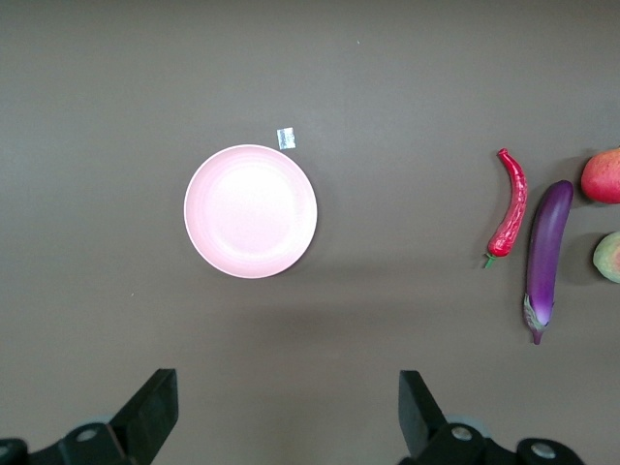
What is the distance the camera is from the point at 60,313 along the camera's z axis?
1.995 feet

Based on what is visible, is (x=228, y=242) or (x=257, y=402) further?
(x=257, y=402)

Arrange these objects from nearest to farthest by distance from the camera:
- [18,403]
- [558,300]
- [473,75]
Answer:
[473,75], [558,300], [18,403]

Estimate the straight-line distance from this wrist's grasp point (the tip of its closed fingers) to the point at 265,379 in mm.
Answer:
484

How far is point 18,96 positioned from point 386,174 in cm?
57.0

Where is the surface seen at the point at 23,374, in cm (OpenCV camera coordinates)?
(-48.5, 23.1, 62.4)

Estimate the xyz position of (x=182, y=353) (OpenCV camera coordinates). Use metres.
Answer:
(-0.213, 0.190, 0.610)

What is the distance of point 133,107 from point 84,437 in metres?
0.566

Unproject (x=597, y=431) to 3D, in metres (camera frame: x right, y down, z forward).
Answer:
(0.463, 0.317, 0.608)

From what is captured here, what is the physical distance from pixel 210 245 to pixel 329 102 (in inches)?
11.00

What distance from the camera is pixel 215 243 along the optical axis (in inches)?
22.56

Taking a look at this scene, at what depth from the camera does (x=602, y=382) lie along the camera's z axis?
1.958ft

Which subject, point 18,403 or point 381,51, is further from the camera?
point 18,403

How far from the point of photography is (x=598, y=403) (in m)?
0.602

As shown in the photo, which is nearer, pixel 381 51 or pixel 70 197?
pixel 381 51

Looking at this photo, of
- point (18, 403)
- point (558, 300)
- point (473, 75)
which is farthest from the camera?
point (18, 403)

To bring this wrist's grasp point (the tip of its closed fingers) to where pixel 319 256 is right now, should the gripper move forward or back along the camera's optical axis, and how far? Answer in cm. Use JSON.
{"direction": "forward", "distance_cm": 42.0}

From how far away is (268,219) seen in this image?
57.1 cm

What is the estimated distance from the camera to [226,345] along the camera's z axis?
1.990 feet

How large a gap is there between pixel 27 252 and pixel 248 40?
1.584 feet

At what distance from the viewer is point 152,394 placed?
0.128m

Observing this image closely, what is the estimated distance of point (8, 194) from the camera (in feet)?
1.923

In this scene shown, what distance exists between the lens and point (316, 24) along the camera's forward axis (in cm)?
54.3

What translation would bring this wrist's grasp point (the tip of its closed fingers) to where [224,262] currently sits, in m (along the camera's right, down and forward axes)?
(-0.125, -0.024, 0.408)

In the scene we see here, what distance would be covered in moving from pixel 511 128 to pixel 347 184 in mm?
257

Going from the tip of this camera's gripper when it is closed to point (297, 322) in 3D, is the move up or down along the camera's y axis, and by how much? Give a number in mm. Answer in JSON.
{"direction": "down", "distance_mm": 74}

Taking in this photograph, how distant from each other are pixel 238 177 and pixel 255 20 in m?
0.229
